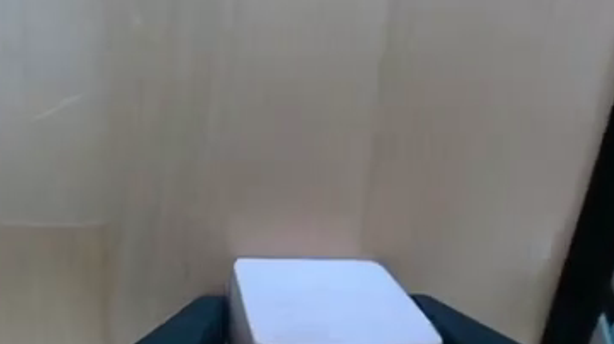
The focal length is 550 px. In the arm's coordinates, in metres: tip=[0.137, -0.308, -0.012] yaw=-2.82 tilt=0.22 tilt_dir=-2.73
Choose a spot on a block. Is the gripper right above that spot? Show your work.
Block: pixel (333, 339)
Spot straight below the gripper: (303, 322)
Gap right in the picture ≈ -0.004 m
Gap up in the picture ≈ 0.011 m, ignoring height (the point only appears below the landing spot because of the viewpoint)
Picture right, in the arm's axes = (cos(yaw), sin(yaw)) = (cos(-2.82), sin(-2.82)) = (-0.949, -0.316)
Picture up, in the arm's axes = (-sin(yaw), cos(yaw)) = (0.316, -0.949)
Move = gap right * picture right + gap up * picture up = -0.004 * (-0.949, -0.316) + 0.011 * (0.316, -0.949) = (0.007, -0.009) m
Target = tip + move = (0.137, -0.308) + (0.007, -0.009) = (0.144, -0.317) m
Distance to move = sqrt(0.007^2 + (-0.009)^2) = 0.011 m
Lined up (within 0.02 m)? 0.011 < 0.02, so yes
